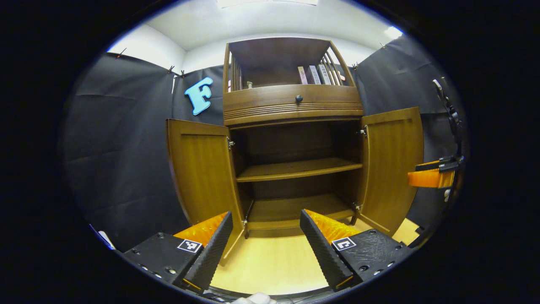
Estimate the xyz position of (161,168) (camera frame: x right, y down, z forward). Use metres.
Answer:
(-0.761, 0.124, 0.744)

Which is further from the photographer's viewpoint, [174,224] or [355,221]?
[174,224]

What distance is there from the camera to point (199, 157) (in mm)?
319

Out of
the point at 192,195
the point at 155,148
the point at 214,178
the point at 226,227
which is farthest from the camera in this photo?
the point at 155,148

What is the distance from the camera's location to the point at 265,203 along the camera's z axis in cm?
81.1

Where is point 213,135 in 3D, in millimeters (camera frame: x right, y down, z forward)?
(-167, -62, 388)

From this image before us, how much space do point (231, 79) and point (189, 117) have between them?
1.978 ft

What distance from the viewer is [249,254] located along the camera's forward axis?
0.418 metres

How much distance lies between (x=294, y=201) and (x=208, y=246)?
0.793m

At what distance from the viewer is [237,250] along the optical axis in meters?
0.447

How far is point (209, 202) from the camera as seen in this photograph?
0.326 m

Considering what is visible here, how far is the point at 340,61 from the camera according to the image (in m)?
0.440

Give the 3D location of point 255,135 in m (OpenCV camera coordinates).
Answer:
(-0.079, -0.135, 0.875)

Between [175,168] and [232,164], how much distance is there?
27.3 cm

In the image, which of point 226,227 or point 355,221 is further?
point 355,221

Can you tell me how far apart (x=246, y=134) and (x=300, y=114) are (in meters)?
0.491

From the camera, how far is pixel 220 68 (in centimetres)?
87.6

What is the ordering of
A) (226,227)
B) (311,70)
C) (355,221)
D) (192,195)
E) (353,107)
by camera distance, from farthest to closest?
1. (311,70)
2. (355,221)
3. (353,107)
4. (192,195)
5. (226,227)

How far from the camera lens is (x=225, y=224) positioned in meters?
0.118

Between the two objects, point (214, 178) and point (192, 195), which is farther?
point (214, 178)

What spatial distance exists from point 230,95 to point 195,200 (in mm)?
422

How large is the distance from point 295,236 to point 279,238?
0.252 feet

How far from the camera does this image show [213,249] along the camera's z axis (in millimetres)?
77
